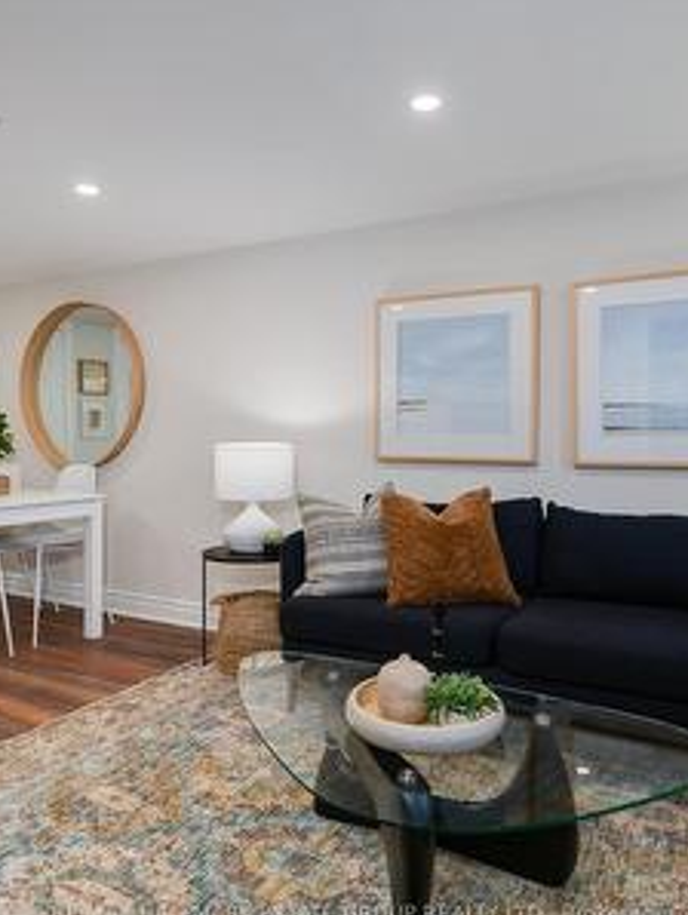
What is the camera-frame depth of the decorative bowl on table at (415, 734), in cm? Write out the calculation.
Edges: (343, 710), (501, 732)
Real size parallel to the image plane: about 35.5 cm
Size in pixels = sqrt((501 - 343)^2 + (732 - 710)^2) = 160 px
Focal length: about 700 px
Depth = focal length * real size / size in pixels = 700 * 35.5 / 160 = 155.3 cm
